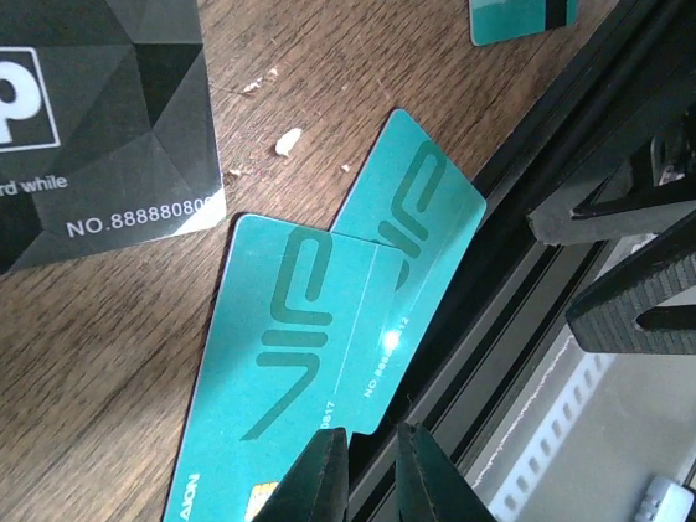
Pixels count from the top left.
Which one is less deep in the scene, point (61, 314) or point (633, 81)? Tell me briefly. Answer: Depth-wise, of point (61, 314) and point (633, 81), the nearer is point (61, 314).
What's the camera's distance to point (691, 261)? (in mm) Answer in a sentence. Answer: The distance from the camera to point (691, 261) comes out to 100 millimeters.
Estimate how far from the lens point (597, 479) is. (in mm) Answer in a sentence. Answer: Seen from the camera, point (597, 479) lies at a depth of 308 millimeters.
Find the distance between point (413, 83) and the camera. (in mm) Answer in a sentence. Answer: The distance from the camera to point (413, 83) comes out to 130 millimeters.
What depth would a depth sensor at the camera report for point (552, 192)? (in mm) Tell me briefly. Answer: In camera coordinates, point (552, 192) has a depth of 160 millimeters.
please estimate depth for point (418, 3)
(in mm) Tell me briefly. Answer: Point (418, 3) sits 124 millimeters from the camera.
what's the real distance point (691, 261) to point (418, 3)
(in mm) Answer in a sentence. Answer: A string stretched from point (691, 261) to point (418, 3) would measure 89 millimeters.
